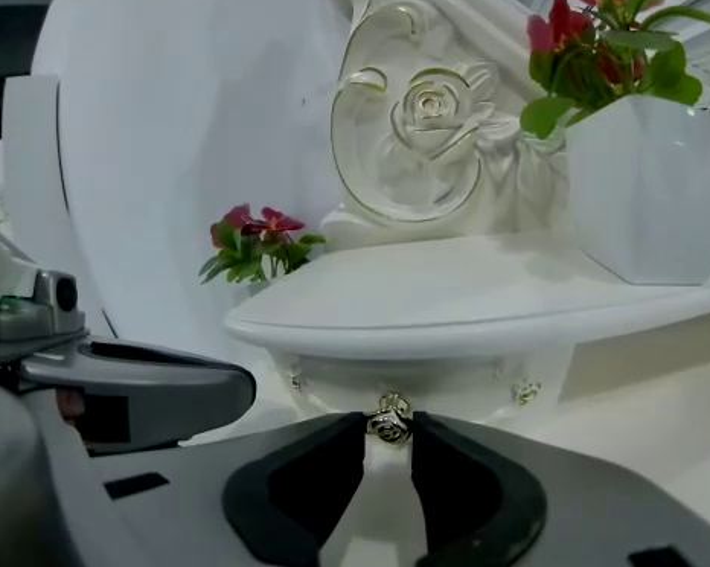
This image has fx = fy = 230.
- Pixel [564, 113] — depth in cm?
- 7.4 centimetres
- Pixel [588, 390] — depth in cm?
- 9.5 centimetres
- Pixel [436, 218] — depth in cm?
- 16.7 centimetres
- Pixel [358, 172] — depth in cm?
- 17.8 centimetres
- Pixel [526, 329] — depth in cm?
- 5.6 centimetres
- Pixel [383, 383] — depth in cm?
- 10.8 centimetres
